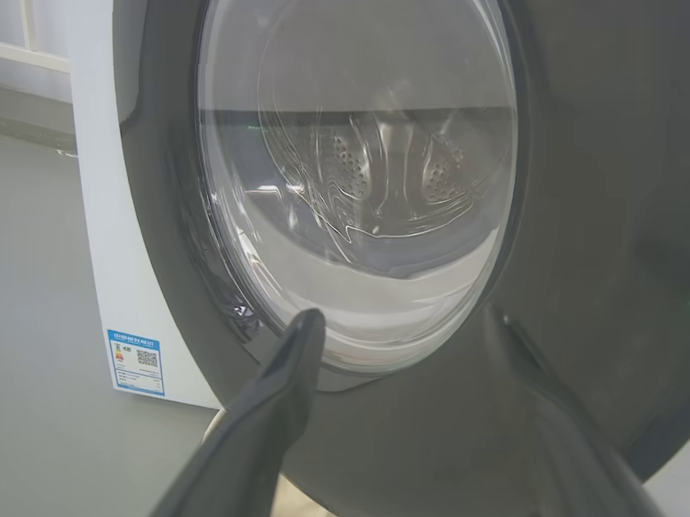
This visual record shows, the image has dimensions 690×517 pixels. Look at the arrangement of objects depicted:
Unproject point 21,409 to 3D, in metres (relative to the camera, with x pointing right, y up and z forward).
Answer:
(-0.434, -0.206, 0.599)

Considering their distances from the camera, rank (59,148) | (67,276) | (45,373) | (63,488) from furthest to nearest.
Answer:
(59,148), (67,276), (45,373), (63,488)

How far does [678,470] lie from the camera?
643 mm

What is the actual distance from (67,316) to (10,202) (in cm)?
48.0

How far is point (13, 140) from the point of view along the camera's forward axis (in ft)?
4.45

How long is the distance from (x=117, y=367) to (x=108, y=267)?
16.4cm

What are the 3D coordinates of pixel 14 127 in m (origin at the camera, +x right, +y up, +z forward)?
(-0.954, 0.380, 1.324)

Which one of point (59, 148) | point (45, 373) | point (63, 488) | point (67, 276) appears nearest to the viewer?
point (63, 488)

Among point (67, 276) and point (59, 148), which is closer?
point (67, 276)

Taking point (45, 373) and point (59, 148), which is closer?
point (45, 373)

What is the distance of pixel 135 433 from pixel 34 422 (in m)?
0.13

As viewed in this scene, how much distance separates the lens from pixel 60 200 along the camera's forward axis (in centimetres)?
111.5

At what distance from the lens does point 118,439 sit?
581mm

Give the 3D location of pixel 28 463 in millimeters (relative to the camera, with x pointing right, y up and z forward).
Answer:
(-386, -252, 536)

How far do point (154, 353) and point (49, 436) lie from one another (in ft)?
0.56

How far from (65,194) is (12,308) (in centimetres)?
47.9

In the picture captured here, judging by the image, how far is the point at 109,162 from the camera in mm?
451

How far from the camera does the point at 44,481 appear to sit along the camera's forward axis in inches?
20.46

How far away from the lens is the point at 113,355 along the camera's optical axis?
58.7 centimetres

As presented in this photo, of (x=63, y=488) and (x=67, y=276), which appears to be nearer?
(x=63, y=488)

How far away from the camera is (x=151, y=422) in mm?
610

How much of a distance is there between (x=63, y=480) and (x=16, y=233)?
0.64 meters

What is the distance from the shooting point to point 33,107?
139.9cm
